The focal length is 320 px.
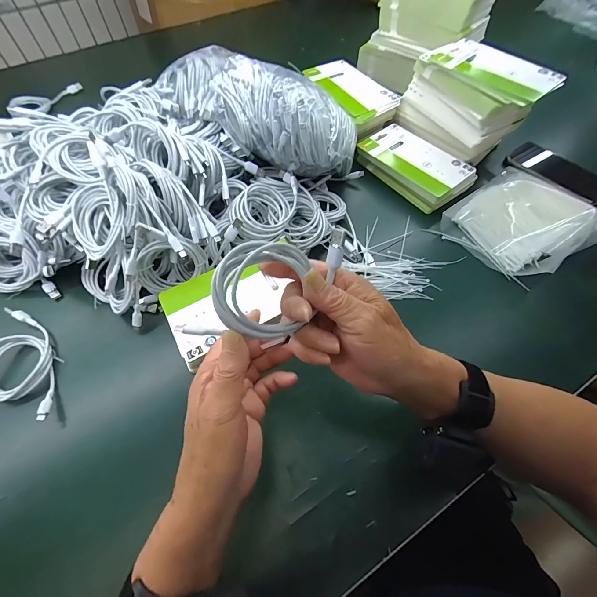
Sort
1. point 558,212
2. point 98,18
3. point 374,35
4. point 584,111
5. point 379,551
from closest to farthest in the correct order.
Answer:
point 379,551
point 558,212
point 374,35
point 584,111
point 98,18

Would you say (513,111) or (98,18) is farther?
(98,18)

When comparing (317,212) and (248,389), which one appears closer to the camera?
(248,389)

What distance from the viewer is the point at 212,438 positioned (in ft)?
0.746

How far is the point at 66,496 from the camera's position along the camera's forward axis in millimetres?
358

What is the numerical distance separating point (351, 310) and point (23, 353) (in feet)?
1.433

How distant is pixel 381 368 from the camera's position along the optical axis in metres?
0.262

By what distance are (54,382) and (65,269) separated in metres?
0.168

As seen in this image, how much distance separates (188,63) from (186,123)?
0.342 ft

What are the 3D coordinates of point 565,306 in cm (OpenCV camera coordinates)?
(39.6, 1.2, 48.0)

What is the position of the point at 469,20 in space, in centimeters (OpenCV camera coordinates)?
(29.4, -47.8, 55.6)

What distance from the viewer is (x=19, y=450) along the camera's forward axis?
14.15 inches

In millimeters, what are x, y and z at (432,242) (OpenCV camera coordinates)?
(213, -89, 513)

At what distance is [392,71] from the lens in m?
0.683

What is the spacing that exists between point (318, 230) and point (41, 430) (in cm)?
42.7

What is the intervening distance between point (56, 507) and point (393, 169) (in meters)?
0.641

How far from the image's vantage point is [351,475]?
1.115 feet

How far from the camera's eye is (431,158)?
0.547 m

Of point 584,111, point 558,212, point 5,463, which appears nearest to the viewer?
point 5,463

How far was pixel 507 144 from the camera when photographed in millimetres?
594

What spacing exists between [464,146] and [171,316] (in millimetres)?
527

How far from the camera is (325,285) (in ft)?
0.844

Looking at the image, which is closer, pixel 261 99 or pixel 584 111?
pixel 261 99
